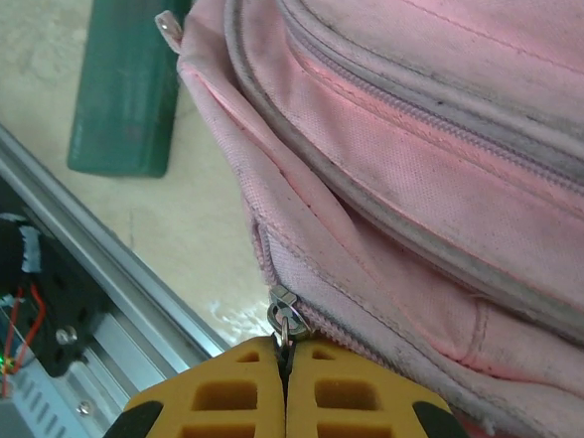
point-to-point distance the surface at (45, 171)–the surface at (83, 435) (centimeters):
20.4
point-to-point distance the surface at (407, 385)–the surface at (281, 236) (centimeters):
4.7
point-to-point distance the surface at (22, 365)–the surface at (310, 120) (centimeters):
30.2
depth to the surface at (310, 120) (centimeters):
13.8
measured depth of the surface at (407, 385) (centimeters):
6.9
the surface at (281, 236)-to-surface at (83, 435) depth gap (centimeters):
16.1
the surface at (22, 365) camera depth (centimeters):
29.3
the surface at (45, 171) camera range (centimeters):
31.6
